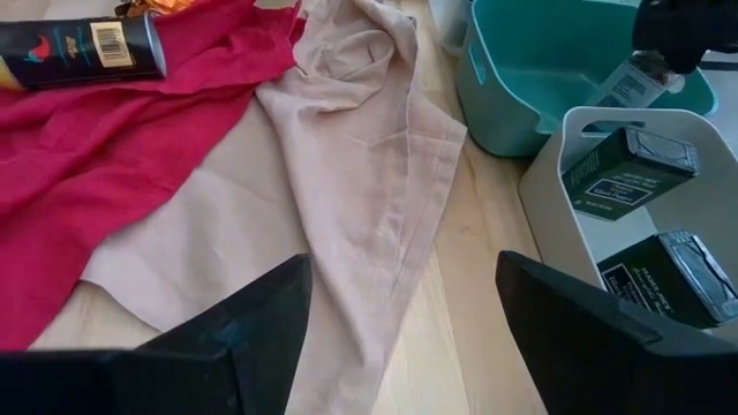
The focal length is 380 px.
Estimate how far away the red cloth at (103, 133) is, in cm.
28.9
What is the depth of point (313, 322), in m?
0.250
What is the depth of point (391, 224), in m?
0.289
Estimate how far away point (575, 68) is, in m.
0.419
